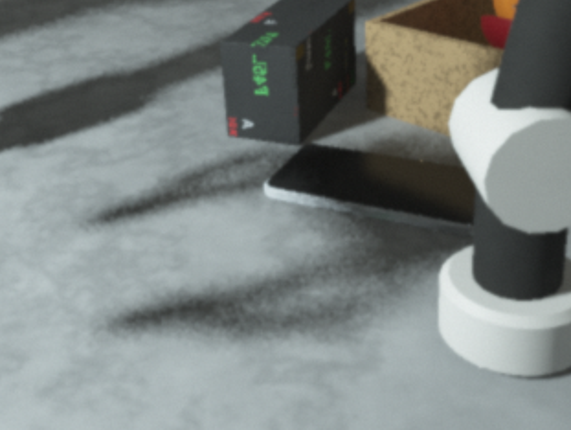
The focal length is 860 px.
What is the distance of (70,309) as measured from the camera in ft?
1.60

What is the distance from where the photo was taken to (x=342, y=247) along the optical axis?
1.746ft

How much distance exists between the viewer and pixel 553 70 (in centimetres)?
36.3

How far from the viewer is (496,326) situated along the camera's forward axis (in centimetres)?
41.3

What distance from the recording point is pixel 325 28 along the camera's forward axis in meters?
0.67

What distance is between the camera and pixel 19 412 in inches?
16.44

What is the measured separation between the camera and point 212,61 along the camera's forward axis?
83.0 cm

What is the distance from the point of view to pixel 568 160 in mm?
373
